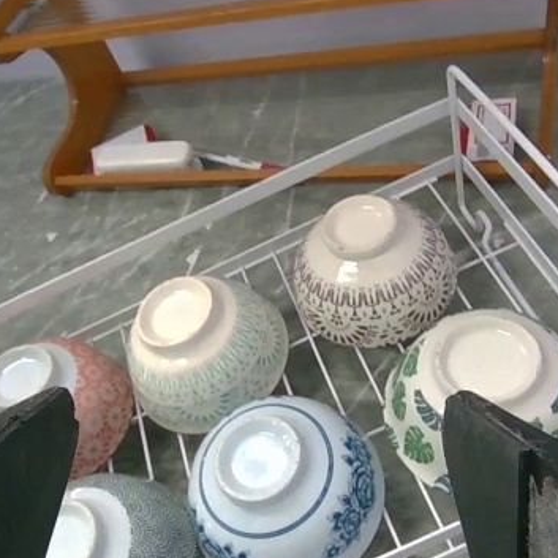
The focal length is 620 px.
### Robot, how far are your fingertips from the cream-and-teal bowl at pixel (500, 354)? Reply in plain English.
My estimate: 21.1 centimetres.

